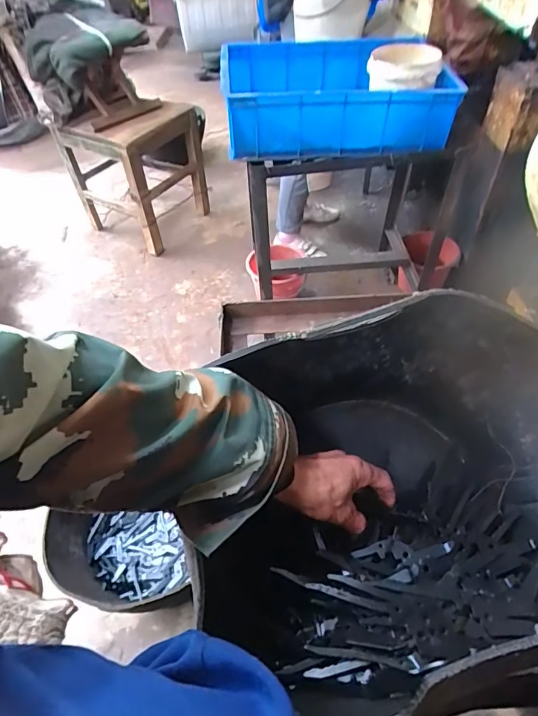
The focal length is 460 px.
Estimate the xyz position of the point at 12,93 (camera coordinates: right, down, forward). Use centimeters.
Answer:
(-104.3, -108.0, 185.9)

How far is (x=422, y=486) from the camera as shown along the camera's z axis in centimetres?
53.1

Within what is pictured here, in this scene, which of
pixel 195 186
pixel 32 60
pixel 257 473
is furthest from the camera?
pixel 195 186

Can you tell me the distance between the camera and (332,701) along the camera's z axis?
1.270 feet

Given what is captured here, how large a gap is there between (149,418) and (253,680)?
165mm

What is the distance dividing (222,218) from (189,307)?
56.4cm

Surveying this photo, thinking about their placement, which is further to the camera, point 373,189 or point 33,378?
point 373,189

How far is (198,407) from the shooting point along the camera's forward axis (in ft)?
1.099

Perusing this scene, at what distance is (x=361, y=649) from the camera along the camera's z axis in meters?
0.403

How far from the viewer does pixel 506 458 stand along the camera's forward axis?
501 mm

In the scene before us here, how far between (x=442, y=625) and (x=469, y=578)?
0.066 m

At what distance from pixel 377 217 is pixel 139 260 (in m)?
1.101

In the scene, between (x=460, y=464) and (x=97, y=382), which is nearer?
(x=97, y=382)

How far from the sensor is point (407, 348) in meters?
0.491

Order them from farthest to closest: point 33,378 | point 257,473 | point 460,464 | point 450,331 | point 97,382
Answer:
point 460,464 → point 450,331 → point 257,473 → point 97,382 → point 33,378

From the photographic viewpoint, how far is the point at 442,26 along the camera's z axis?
1.201 metres

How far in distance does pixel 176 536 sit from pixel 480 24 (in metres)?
1.526

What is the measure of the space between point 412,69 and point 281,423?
3.072 feet

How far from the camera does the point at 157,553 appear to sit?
1067mm

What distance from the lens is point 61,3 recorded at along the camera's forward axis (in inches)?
68.15

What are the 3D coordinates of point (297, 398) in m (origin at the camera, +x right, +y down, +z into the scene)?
(0.034, 0.049, 0.548)

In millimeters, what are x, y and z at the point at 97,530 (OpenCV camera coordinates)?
(-414, 416, 1101)

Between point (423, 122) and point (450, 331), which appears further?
point (423, 122)
